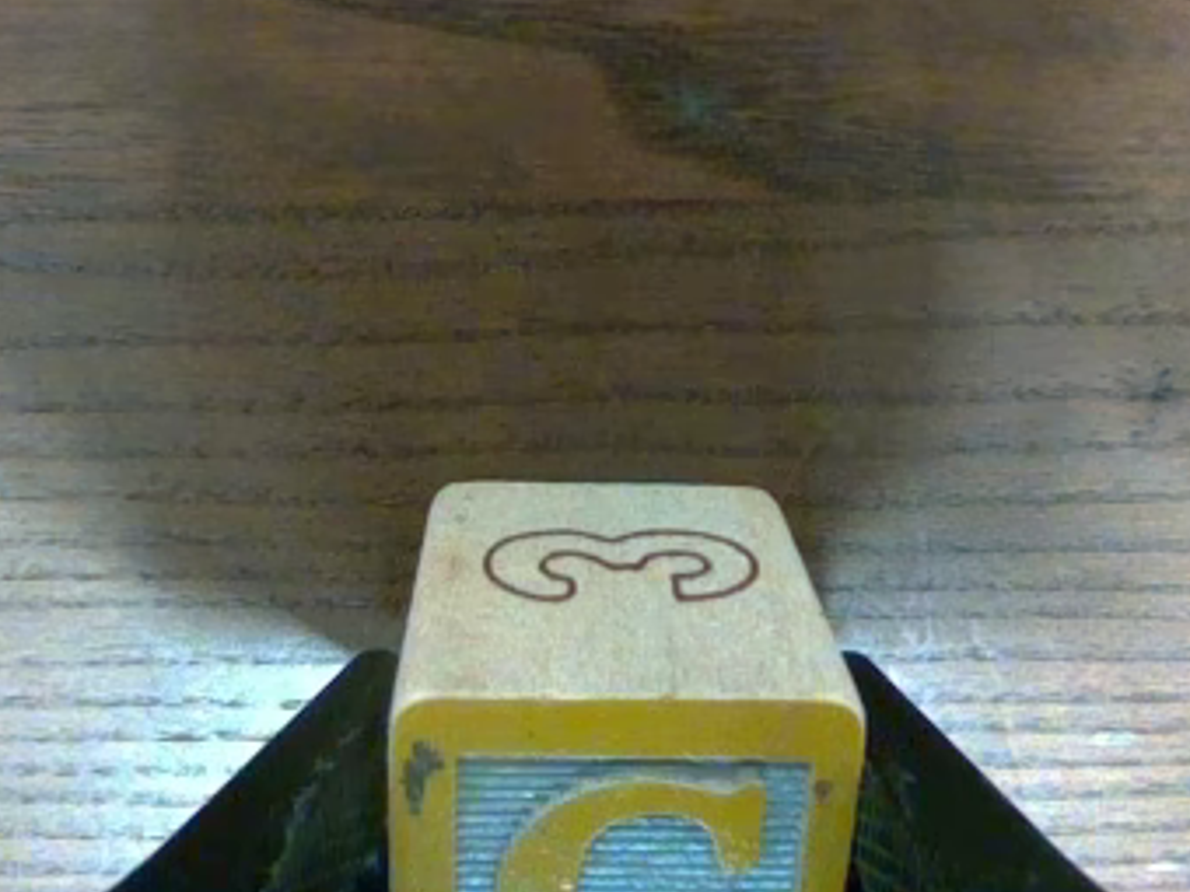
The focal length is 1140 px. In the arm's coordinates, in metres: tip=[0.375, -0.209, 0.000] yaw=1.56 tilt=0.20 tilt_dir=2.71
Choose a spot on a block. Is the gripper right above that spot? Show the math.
Block: pixel (628, 711)
Where the gripper would land: (588, 718)
Offset right in the image ≈ 0.001 m
Offset up in the image ≈ 0.016 m
Image right, in the arm's axes = (cos(yaw), sin(yaw)) = (cos(1.56), sin(1.56)) = (0.011, 1.000)
Image up, in the arm's axes = (-sin(yaw), cos(yaw)) = (-1.000, 0.011)
Move = offset right · image right + offset up · image up = 0.001 · (0.011, 1.000) + 0.016 · (-1.000, 0.011) = (-0.016, 0.001) m
New position = tip + move = (0.375, -0.209) + (-0.016, 0.001) = (0.359, -0.208) m
Distance to move = √((-0.016)² + 0.001²) = 0.016 m
Lined up (within 0.02 m)? 0.016 < 0.02, so yes
